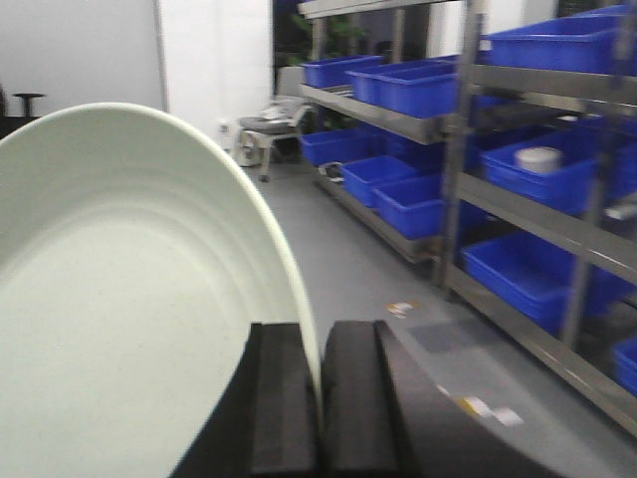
Which has the lower depth value, the spot at pixel (199, 215) or the spot at pixel (358, 182)?
Answer: It looks like the spot at pixel (199, 215) is nearer.
So how far away from us is the green plate at (128, 299) in this picture?
Answer: Approximately 17.8 centimeters.
Is the spot at pixel (465, 178) further back in the scene than the spot at pixel (180, 448)?
Answer: Yes
I want to know how far the spot at pixel (470, 423) is from the camera.
Answer: 7.6 centimeters.
How far into the scene is the spot at pixel (491, 167), counting from the camera?
Answer: Roughly 185.5 centimeters from the viewpoint.
